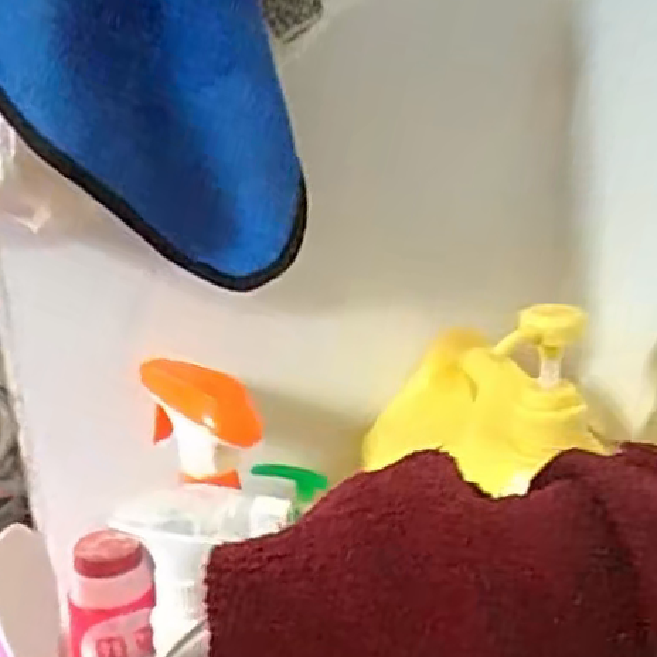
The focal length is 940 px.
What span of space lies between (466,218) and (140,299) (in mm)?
244

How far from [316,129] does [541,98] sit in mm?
157

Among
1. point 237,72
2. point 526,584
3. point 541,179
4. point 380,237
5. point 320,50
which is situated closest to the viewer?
point 526,584

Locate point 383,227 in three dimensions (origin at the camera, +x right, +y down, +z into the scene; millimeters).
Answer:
(40, -76, 724)

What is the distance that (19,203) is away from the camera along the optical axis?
0.478 metres

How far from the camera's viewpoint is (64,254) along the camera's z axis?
590 mm

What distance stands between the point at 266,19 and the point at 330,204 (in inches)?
11.18

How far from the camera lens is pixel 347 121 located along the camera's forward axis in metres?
0.621

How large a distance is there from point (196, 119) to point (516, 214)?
0.892ft

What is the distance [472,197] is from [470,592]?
0.559m

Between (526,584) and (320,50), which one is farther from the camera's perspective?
(320,50)

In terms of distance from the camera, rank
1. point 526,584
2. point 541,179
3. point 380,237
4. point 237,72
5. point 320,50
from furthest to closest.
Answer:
point 380,237, point 541,179, point 320,50, point 237,72, point 526,584

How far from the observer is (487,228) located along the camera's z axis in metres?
0.689

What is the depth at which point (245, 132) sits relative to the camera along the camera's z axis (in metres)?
0.457

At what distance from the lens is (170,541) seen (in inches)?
17.76

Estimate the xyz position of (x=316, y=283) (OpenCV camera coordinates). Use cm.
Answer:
(-1.1, -3.7, 79.8)

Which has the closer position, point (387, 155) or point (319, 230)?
point (387, 155)

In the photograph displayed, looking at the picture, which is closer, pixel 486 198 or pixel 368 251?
pixel 486 198

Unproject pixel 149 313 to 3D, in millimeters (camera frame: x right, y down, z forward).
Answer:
(-115, -10, 598)

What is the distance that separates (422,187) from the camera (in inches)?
26.56

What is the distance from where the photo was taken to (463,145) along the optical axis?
24.45 inches

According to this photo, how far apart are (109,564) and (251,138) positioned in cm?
27.5

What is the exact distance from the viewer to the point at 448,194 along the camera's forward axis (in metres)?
0.673
